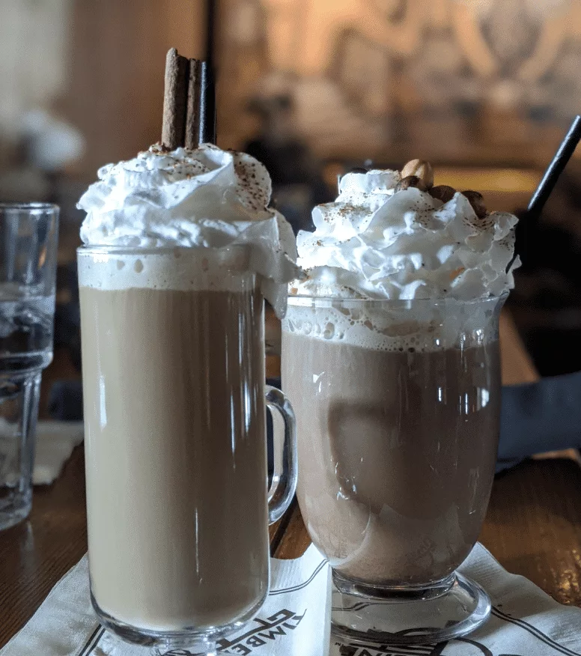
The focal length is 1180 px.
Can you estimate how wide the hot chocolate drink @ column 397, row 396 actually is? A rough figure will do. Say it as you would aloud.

Eight centimetres

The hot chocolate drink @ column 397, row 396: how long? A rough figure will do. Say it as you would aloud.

Eighteen centimetres

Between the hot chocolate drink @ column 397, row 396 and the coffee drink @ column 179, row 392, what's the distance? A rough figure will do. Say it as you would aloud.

Nine centimetres

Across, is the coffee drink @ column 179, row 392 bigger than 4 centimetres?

Yes

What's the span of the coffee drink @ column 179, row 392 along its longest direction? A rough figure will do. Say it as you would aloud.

Sixteen centimetres

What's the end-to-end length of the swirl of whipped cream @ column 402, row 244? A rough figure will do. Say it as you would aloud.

Eight centimetres

